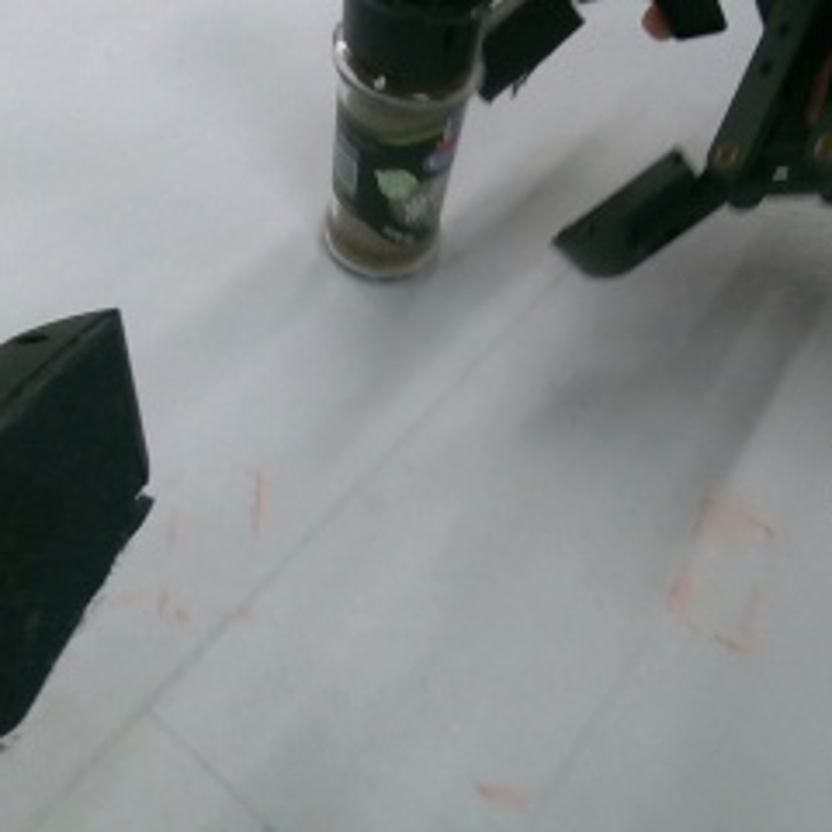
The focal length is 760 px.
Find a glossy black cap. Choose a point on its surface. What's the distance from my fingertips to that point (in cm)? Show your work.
Where the fingertips would meet: at (484, 383), depth ≈ 10.8 cm
Glossy black cap: at (410, 39), depth ≈ 18.8 cm
Forward = object depth - fingertip depth = 18.8 - 10.8 = 8.0 cm
Right of the fingertips ≈ -1.5 cm
Down from the fingertips ≈ -9.0 cm
Straight-line distance = √(forward² + right² + down²) = √(8.0² + (-1.5)² + (-9.0)²) = 12.1 cm
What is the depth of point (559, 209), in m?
0.298
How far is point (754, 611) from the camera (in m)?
0.226
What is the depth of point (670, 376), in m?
0.266
